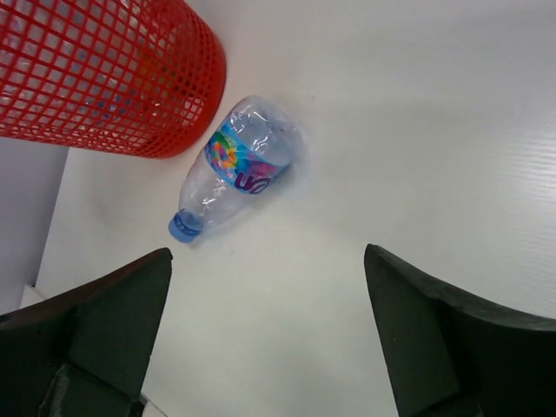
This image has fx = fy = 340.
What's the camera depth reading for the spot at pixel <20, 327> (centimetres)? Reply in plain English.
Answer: The depth of the spot at pixel <20, 327> is 6.8 cm.
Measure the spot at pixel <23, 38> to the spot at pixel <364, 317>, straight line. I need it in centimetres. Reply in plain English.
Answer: A string stretched from the spot at pixel <23, 38> to the spot at pixel <364, 317> would measure 30.0 cm.
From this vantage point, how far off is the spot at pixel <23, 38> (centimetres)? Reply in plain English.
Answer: Looking through the camera, the spot at pixel <23, 38> is about 22.0 cm away.
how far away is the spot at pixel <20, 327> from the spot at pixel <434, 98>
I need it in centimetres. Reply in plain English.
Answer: The vector from the spot at pixel <434, 98> to the spot at pixel <20, 327> has a length of 26.7 cm.
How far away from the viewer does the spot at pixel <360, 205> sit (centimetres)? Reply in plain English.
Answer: The spot at pixel <360, 205> lies at roughly 27.0 cm from the camera.
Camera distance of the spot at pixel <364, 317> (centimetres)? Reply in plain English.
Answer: The spot at pixel <364, 317> lies at roughly 25.5 cm from the camera.
